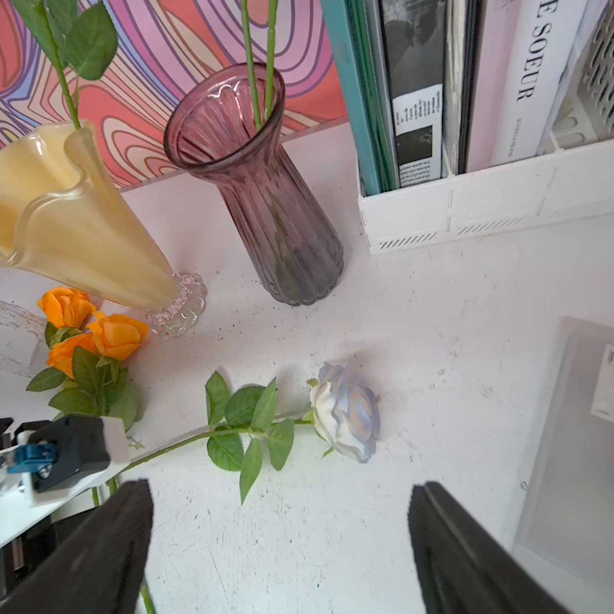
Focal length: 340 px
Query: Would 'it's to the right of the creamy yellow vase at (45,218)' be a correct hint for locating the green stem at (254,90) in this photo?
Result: Yes
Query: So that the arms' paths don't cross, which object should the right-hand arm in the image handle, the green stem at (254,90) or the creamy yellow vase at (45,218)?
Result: The green stem
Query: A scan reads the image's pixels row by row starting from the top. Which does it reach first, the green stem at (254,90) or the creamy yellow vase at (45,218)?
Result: The green stem
